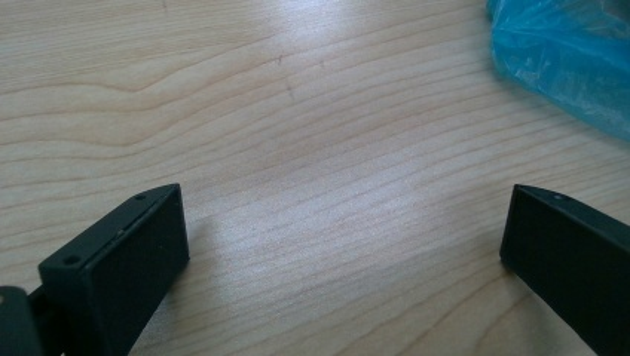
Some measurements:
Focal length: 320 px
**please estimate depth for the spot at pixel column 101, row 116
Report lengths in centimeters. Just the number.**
12

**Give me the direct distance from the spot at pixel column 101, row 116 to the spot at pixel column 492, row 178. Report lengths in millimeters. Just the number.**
141

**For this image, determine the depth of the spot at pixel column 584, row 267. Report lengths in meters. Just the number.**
0.06

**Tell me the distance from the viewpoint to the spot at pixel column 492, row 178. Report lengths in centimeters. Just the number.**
11

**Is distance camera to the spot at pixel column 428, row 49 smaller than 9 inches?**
Yes.

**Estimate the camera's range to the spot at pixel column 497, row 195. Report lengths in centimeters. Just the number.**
10

